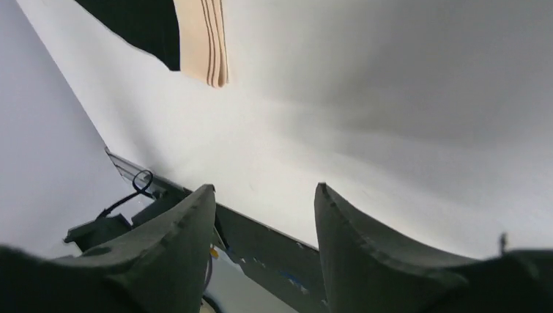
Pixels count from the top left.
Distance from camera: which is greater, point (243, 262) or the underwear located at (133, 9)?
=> point (243, 262)
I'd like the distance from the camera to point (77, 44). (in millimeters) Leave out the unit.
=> 363
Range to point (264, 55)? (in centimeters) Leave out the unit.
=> 15.9
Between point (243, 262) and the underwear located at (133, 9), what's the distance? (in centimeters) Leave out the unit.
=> 30.3
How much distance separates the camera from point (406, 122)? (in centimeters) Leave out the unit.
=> 12.6
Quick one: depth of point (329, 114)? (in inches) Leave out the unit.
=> 6.0
